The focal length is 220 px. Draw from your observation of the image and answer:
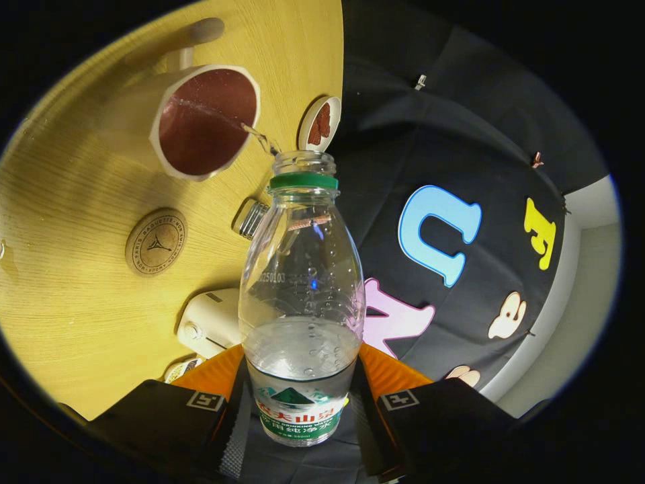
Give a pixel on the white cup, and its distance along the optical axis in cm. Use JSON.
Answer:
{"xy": [203, 121], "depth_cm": 12.3}

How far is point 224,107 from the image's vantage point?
4.58 inches

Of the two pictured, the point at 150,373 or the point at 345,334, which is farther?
the point at 150,373

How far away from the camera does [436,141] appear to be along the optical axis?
68.8 cm

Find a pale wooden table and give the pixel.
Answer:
(68, 283)

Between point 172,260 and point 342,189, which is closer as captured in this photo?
point 172,260

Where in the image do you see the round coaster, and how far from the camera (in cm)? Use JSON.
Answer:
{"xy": [156, 241], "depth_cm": 19.7}

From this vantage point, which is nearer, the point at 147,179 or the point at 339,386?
the point at 339,386

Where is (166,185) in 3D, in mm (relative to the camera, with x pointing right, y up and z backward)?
(-169, 74, -190)

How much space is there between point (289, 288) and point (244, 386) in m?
0.062

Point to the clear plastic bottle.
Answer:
(301,296)

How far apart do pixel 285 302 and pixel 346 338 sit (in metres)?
0.034

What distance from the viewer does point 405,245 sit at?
636mm

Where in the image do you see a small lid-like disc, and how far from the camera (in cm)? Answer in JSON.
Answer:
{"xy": [320, 124], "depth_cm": 48.7}

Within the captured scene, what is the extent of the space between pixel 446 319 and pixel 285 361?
2.368 ft

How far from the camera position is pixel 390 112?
0.704 metres

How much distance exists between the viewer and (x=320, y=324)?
0.086 metres

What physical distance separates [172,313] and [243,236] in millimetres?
194

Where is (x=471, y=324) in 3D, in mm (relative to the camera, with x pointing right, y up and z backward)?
(547, -327, -608)

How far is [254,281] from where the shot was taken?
0.300 ft

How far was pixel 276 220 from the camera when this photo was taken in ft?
0.311

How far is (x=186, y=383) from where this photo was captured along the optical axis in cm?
6.7
